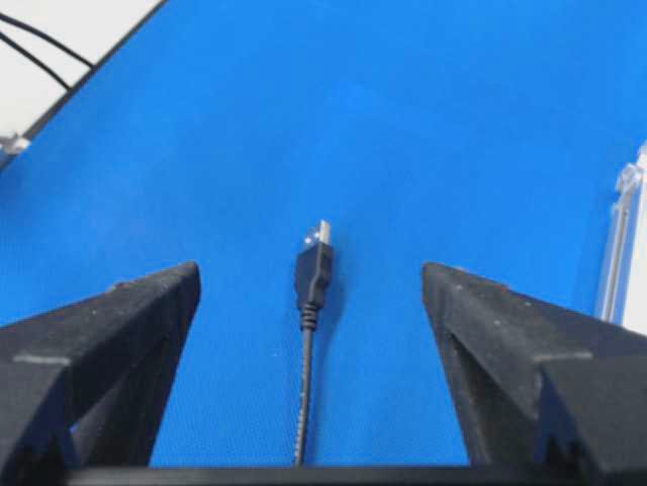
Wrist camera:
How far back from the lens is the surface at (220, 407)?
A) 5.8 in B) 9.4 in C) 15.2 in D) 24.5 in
B
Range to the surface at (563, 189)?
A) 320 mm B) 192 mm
A
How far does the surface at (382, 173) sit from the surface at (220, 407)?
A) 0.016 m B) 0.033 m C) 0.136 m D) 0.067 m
C
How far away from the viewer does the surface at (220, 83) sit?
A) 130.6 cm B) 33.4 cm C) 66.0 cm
B
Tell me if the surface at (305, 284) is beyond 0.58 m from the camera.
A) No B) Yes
A
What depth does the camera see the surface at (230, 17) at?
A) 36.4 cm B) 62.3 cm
A
